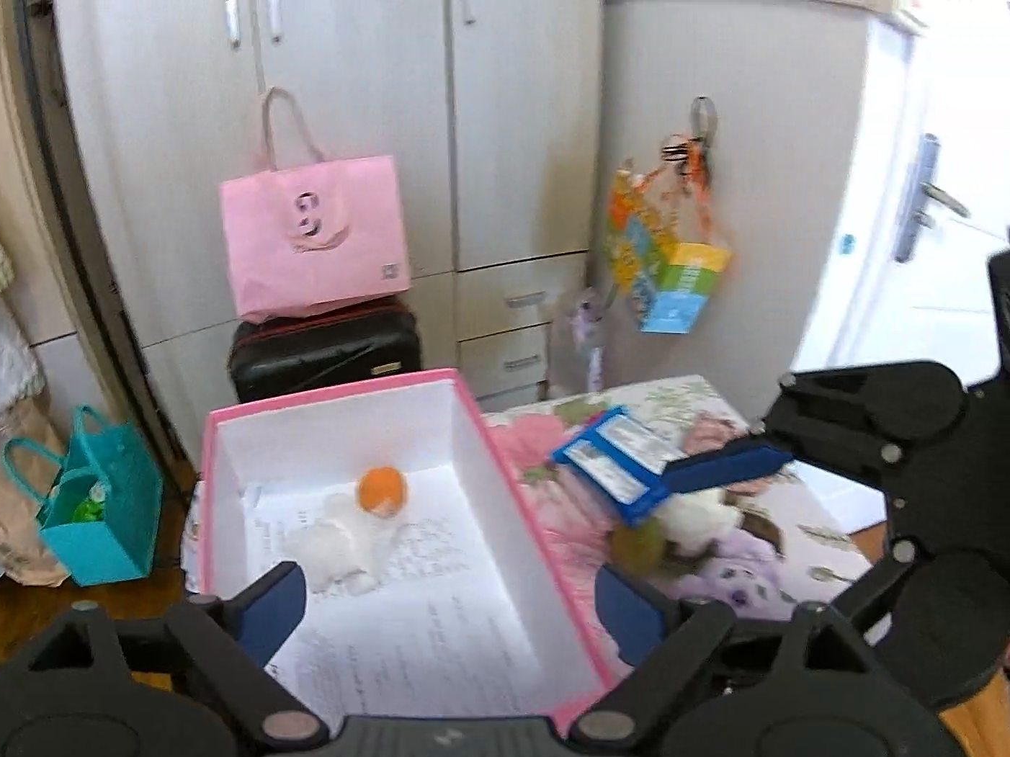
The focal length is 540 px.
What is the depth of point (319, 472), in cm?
47.5
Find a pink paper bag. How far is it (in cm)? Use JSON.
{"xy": [313, 238], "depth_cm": 88.0}
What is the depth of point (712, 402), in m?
0.589
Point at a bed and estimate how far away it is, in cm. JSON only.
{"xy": [820, 541], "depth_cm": 43.1}
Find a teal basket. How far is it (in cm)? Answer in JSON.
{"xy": [106, 504], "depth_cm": 87.5}
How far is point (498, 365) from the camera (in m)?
1.398
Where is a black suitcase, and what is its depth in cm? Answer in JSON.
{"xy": [323, 354], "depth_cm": 93.0}
